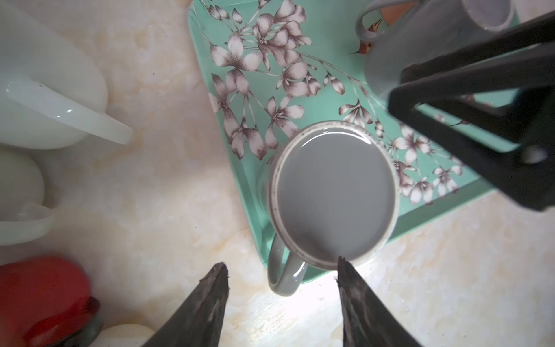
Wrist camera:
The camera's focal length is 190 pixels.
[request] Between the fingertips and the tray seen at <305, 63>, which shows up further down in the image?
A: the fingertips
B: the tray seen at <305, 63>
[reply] A
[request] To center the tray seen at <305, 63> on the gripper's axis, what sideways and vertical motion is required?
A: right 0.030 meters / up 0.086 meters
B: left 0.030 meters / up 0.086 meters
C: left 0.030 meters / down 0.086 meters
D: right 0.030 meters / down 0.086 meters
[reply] A
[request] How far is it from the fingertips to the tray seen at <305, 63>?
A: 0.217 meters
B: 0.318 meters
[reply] A
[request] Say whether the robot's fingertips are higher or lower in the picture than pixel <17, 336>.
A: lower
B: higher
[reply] B
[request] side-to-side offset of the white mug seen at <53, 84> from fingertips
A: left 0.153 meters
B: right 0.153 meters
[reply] A
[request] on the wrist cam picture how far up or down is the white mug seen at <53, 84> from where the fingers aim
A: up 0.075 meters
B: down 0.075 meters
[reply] A
